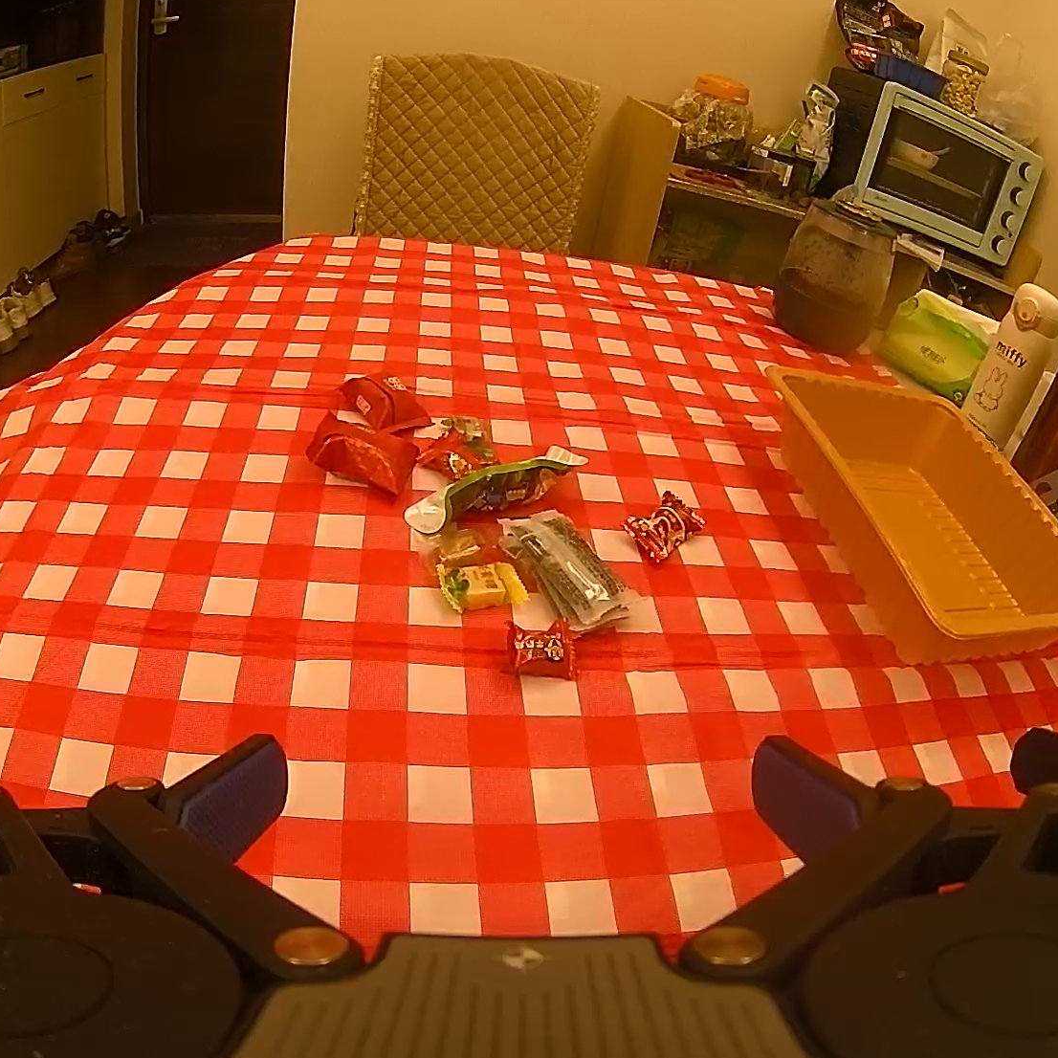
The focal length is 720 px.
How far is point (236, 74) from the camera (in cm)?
234.0
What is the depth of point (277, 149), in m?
2.595
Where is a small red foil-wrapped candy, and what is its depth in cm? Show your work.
Pixel: (537, 650)
Endpoints: (509, 651), (572, 649)
Apparent size = sqrt((572 - 509)**2 + (651 - 649)**2) = 63 px
Real size ~ 3.2 cm
Distance from the camera = focal length * real size / apparent size = 720 * 3.2 / 63 = 36.6 cm
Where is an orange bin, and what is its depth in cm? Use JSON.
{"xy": [957, 556], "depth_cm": 49.3}
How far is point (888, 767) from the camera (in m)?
0.339
